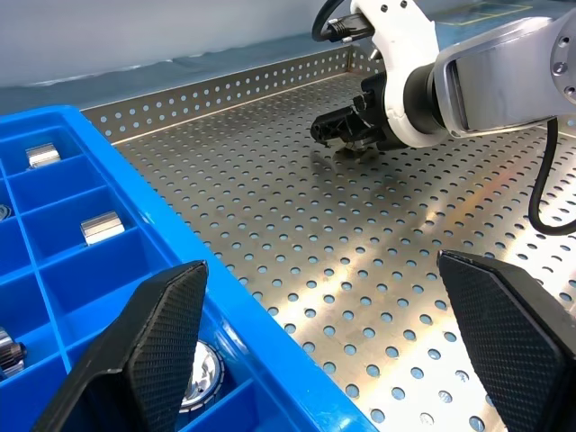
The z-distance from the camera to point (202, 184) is 0.372 meters.
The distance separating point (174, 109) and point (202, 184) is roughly 0.153 meters.
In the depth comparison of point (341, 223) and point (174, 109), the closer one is point (341, 223).
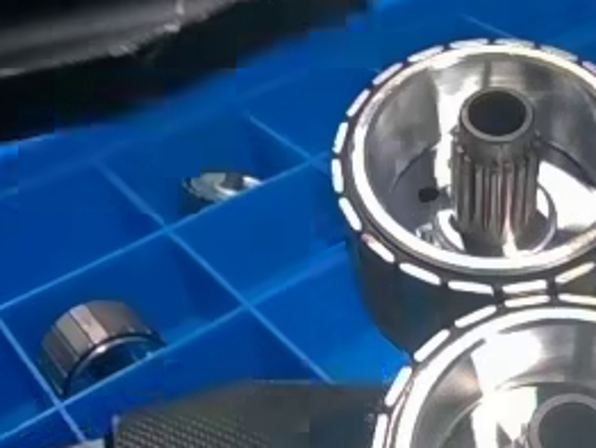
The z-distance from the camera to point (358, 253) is 0.105 meters.
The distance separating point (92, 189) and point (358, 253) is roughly 0.227 meters.
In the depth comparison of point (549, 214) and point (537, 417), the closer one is point (537, 417).
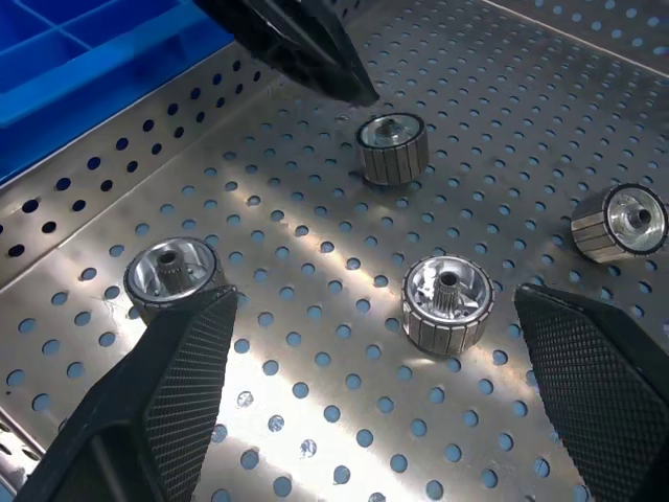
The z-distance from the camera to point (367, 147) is 0.211 meters.
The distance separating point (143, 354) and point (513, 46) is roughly 0.350 meters.
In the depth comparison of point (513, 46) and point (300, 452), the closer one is point (300, 452).
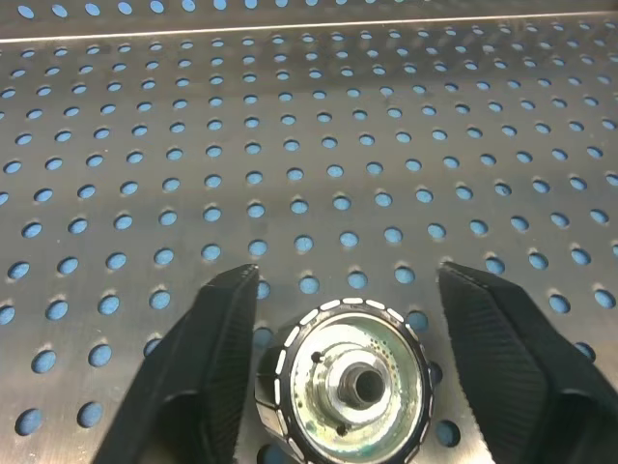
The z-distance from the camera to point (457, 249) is 0.147 meters.
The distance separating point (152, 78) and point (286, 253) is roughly 0.128 meters.
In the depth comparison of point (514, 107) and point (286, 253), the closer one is point (286, 253).
